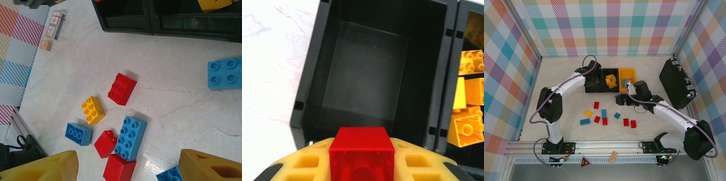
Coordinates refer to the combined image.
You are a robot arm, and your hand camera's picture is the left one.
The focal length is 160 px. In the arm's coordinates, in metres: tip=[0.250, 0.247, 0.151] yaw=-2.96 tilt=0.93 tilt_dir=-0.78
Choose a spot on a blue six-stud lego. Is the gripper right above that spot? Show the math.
Blue six-stud lego: pixel (233, 72)
Spot straight below the gripper: (196, 148)
Offset right in the picture: about 0.053 m
Offset up in the picture: about 0.080 m
Picture right, in the arm's axes = (cos(yaw), sin(yaw)) = (cos(-2.96), sin(-2.96)) = (-0.984, -0.181)
Picture up, in the arm's axes = (-sin(yaw), cos(yaw)) = (0.181, -0.984)
Move = offset right * picture right + offset up * picture up = 0.053 * (-0.984, -0.181) + 0.080 * (0.181, -0.984) = (-0.038, -0.088) m
Goal = tip + move = (0.250, 0.247) + (-0.038, -0.088) = (0.212, 0.159) m
Length of the move = sqrt((-0.038)^2 + (-0.088)^2) = 0.096 m
Lined up (within 0.02 m)? 0.096 >= 0.02, so no
